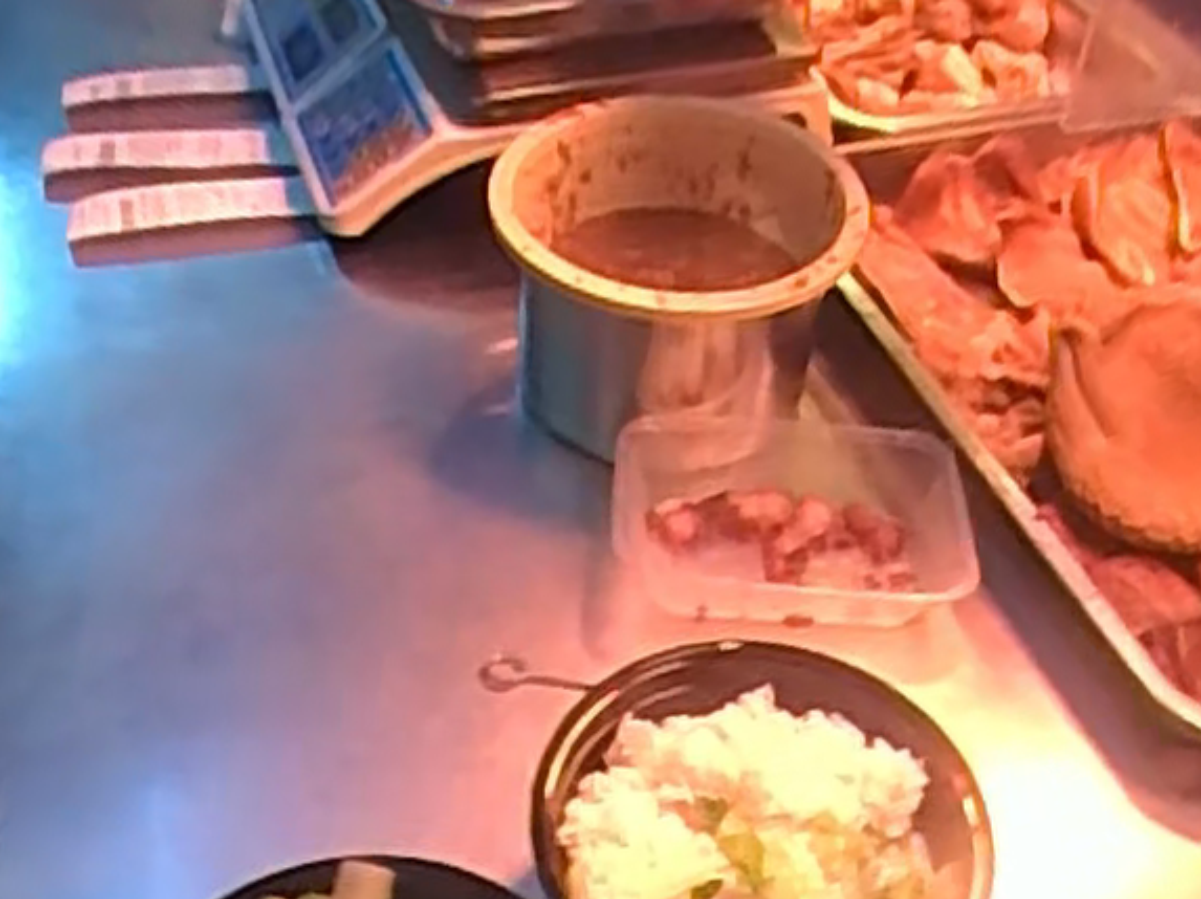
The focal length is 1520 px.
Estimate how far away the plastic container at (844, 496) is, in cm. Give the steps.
Edges: (611, 518), (973, 530)
Actual size: about 17.6 cm
Size in the image = sqrt((973 - 611)^2 + (530 - 518)^2) = 362 px
Depth = focal length * actual size / size in the image = 1520 * 17.6 / 362 = 73.9 cm
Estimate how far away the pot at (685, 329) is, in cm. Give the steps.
Edges: (490, 223), (867, 223)
Actual size: about 20.0 cm
Size in the image = 867 - 490 = 377 px
Depth = focal length * actual size / size in the image = 1520 * 20.0 / 377 = 80.6 cm
